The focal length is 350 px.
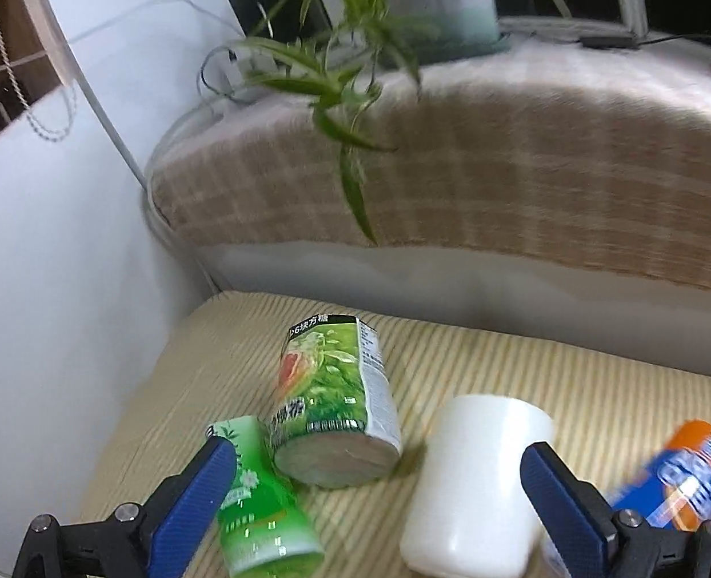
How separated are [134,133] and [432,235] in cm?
42.9

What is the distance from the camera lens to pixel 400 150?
234 millimetres

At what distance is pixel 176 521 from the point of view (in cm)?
6.4

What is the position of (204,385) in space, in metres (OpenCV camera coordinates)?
(-0.167, 0.100, 0.350)

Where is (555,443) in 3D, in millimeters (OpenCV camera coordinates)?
(138, 103, 196)

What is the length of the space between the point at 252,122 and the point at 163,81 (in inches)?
10.98

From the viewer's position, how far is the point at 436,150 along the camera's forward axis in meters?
0.221

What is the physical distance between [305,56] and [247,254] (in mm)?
299

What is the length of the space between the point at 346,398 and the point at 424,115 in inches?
7.17

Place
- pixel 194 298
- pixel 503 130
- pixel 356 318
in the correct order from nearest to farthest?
pixel 503 130 < pixel 356 318 < pixel 194 298

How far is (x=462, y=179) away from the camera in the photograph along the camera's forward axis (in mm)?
229

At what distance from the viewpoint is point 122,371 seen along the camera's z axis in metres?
0.418

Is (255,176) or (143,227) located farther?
(143,227)

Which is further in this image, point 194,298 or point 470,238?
point 194,298

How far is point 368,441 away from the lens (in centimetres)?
18.4

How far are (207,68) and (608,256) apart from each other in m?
0.591

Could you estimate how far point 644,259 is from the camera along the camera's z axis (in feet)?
0.617

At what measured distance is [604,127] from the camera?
14.8cm

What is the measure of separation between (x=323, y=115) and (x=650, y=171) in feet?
0.626

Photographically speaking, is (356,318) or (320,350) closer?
(320,350)

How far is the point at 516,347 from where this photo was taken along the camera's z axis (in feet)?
0.857

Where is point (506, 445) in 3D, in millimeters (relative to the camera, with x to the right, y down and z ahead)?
(73, 74, 146)

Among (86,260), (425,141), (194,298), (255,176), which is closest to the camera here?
(425,141)
